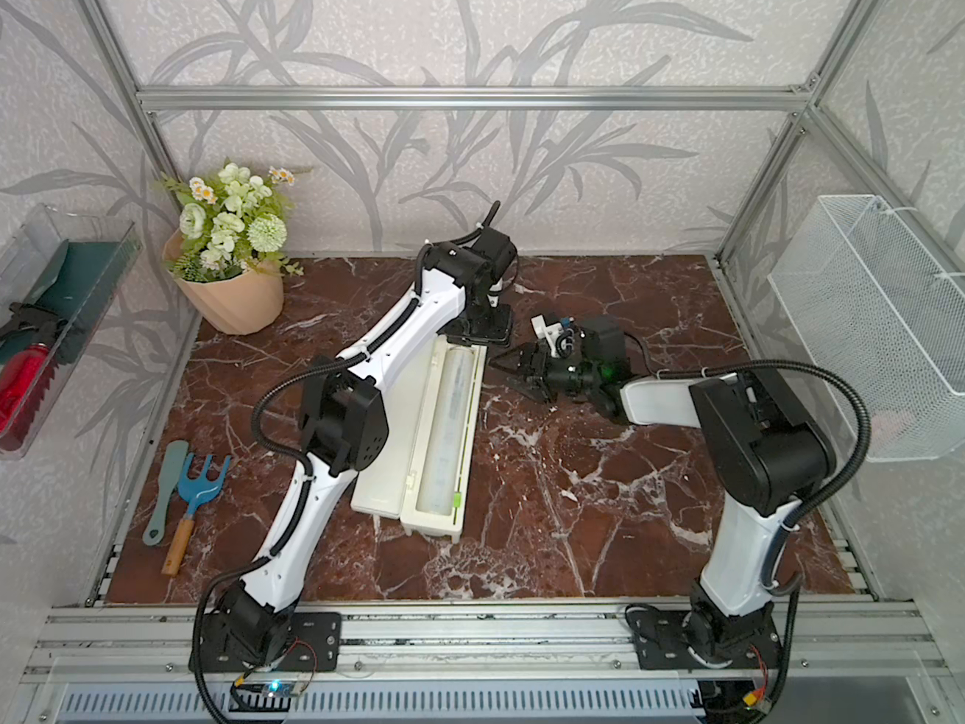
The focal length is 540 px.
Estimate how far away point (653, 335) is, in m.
1.098
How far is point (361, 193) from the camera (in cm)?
114.9
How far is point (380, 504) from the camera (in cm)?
80.0
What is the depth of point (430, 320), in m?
0.656
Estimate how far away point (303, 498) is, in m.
0.630
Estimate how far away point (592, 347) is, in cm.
81.5
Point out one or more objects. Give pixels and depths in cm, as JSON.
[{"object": "terracotta flower pot", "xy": [257, 296], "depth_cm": 96.5}]
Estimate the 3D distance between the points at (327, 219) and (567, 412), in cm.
65.5
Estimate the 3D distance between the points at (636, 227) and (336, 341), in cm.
71.2
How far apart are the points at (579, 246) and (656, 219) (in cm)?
17.7
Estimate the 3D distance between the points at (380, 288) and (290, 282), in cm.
20.0
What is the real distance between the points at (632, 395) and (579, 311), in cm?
42.2
